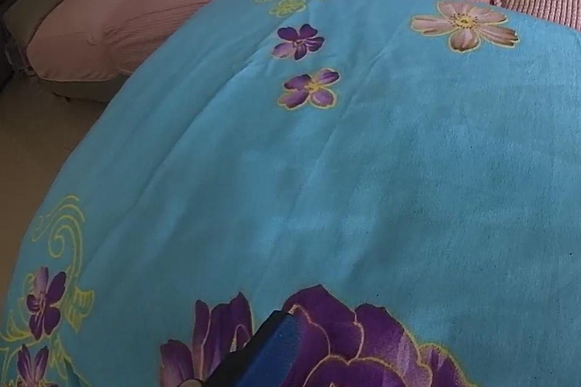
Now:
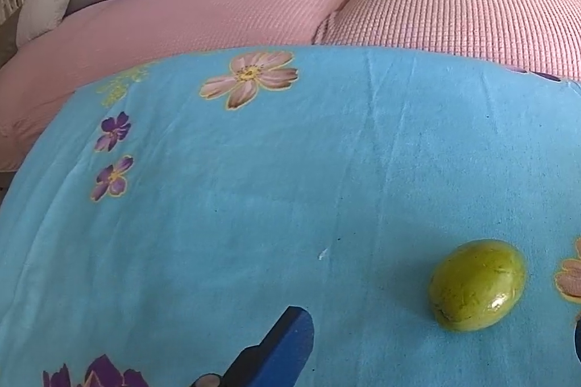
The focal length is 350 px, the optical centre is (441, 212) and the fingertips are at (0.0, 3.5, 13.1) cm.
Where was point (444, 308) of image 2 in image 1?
out of view
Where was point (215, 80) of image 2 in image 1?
[425, 18]
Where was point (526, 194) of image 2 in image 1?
out of view
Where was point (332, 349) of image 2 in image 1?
out of view
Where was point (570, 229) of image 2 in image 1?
out of view
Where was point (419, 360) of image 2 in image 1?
out of view
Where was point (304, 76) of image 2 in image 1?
[525, 40]
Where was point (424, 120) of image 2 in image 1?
out of view
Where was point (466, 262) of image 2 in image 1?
out of view
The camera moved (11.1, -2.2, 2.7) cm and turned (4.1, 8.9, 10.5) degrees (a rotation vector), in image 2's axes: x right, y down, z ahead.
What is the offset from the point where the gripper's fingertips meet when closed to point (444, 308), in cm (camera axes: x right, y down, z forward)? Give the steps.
Match in image 1: out of view, so can't triangulate
Depth ≈ 14.0 cm
Right of the camera = (x − centre x) × depth / focal length = (444 − 441) × 14.0 / 350 = 0.1 cm
Down from the camera = (y − centre y) × depth / focal length = (308 − 212) × 14.0 / 350 = 3.8 cm
From the fingertips = (right, down, depth) − fingertips = (0.1, 3.8, 14.0) − (0.0, 3.5, 13.1) = (0.1, 0.3, 0.9) cm
Between the fingers? maybe
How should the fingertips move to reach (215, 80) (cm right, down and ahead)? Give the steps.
Match in image 1: (425, 18)
Lens distortion: too large to triangulate
Depth ≈ 23.7 cm
Right of the camera ≈ -19.3 cm
Down from the camera ≈ -11.3 cm
From the fingertips = (right, down, depth) − fingertips = (-19.3, -11.3, 23.7) − (0.0, 3.5, 13.1) = (-19.3, -14.8, 10.6) cm
Between the fingers? no
